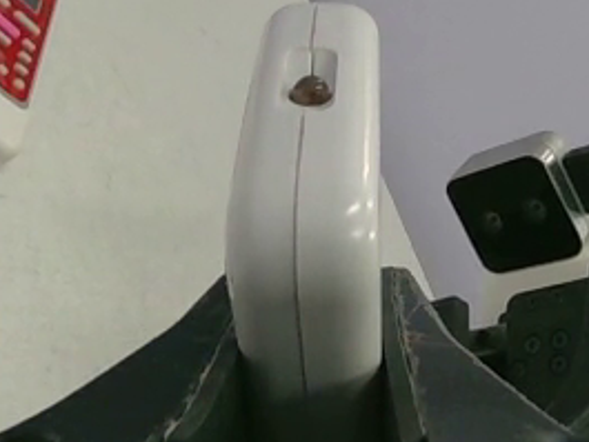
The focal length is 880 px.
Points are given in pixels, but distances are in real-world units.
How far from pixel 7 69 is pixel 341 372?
328 mm

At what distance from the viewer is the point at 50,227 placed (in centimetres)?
39.3

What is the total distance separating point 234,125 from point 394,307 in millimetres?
502

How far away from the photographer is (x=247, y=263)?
92 mm

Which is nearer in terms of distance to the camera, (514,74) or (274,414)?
(274,414)

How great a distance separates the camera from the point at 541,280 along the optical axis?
310 millimetres

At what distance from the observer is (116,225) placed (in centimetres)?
43.6

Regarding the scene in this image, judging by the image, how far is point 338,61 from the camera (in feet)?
0.356

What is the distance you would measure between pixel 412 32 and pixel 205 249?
483 mm

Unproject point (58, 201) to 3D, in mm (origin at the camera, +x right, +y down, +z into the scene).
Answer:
(-107, -10, 406)

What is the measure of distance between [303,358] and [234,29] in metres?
0.625

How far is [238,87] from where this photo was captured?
25.52 inches

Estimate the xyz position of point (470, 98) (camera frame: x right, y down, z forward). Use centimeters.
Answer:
(17.5, -12.2, 85.7)

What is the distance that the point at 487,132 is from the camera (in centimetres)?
84.5

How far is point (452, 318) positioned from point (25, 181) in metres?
0.204

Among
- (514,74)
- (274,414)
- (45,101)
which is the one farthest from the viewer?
(514,74)

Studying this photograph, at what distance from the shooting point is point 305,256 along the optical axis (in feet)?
0.297

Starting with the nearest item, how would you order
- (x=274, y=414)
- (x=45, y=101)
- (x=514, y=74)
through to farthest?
(x=274, y=414) → (x=45, y=101) → (x=514, y=74)

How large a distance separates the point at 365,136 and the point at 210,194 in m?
0.439

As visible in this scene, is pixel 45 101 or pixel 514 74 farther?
pixel 514 74

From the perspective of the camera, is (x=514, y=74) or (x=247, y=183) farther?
(x=514, y=74)

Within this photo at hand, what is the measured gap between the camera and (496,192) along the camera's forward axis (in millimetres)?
305

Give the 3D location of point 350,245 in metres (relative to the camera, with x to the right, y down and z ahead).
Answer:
(0.006, 0.002, 0.091)
